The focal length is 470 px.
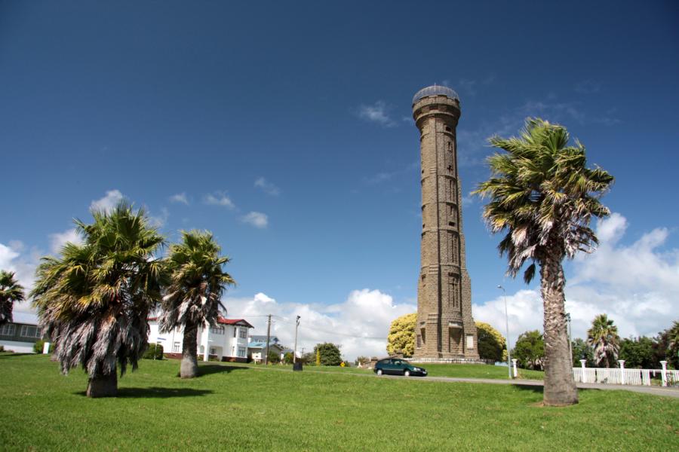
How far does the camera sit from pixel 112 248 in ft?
61.2

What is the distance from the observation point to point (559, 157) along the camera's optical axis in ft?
64.4

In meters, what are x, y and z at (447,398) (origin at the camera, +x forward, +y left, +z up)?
(21.25, -4.88, -7.80)

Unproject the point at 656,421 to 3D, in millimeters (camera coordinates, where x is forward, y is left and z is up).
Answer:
(13531, -9098, -5614)

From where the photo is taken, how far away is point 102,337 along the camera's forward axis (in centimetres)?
1733

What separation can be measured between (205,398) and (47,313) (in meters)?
6.91

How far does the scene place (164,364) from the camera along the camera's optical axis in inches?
1412

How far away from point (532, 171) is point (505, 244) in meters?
3.69

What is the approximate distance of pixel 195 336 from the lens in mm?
31047

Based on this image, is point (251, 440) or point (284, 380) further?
point (284, 380)

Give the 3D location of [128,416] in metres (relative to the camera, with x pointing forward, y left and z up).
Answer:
(13.68, 6.11, -5.52)

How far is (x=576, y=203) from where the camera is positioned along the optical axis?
62.6 feet

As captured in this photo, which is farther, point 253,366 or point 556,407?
point 253,366

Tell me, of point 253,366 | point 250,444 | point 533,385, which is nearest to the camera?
point 250,444

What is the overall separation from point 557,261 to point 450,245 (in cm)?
3428

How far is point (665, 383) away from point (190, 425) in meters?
29.6

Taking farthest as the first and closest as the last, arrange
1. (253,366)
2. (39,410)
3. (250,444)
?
(253,366) → (39,410) → (250,444)

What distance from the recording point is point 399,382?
26.8m

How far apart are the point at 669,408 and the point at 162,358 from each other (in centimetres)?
4290

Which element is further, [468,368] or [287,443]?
[468,368]

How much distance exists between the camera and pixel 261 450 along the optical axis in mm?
10023

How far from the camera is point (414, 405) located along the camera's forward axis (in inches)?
750

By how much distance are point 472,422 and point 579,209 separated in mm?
9447
